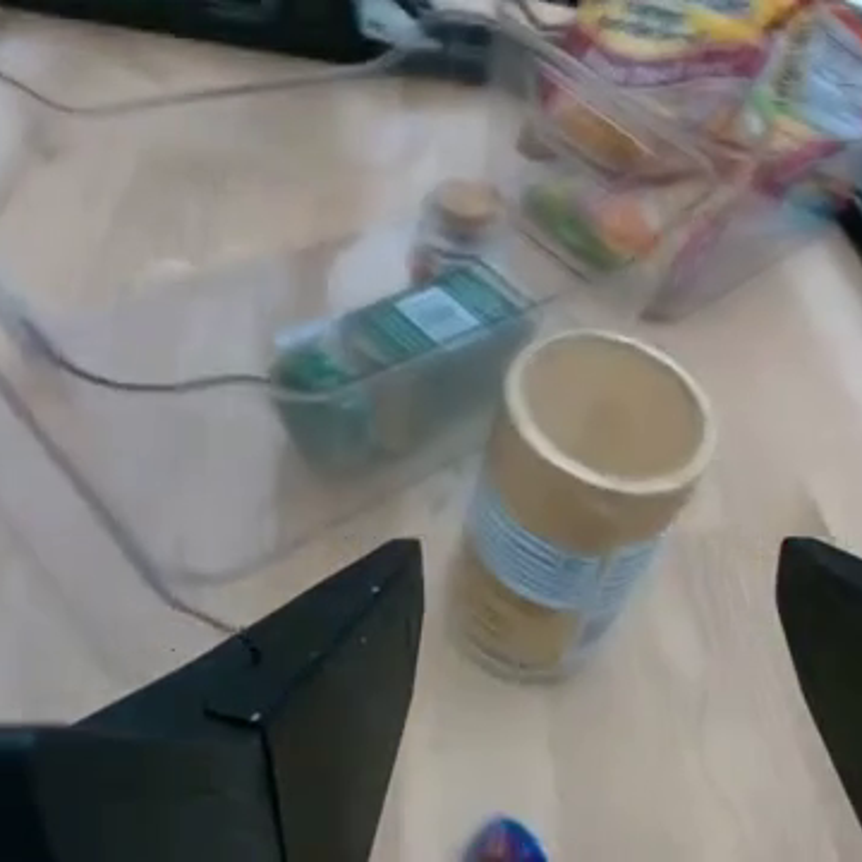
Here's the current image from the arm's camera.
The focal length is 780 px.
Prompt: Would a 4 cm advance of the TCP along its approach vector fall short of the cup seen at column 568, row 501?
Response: Yes

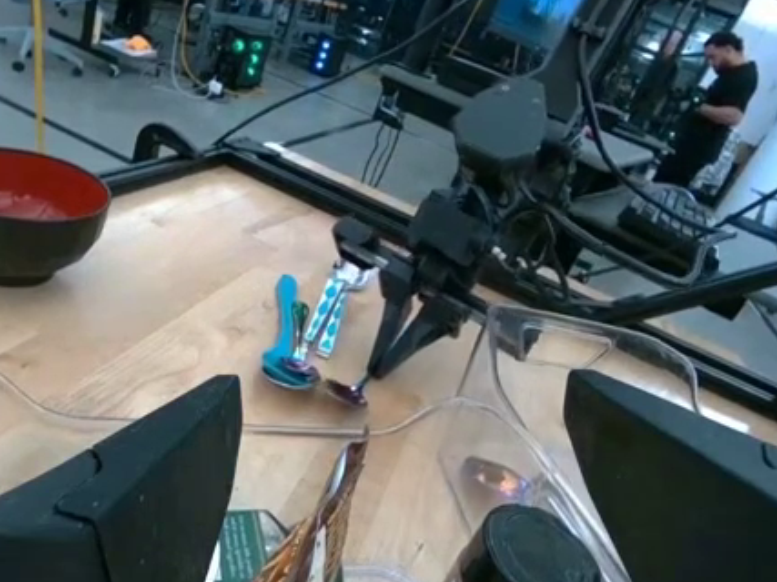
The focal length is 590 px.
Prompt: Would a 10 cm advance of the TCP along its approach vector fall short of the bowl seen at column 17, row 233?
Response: Yes

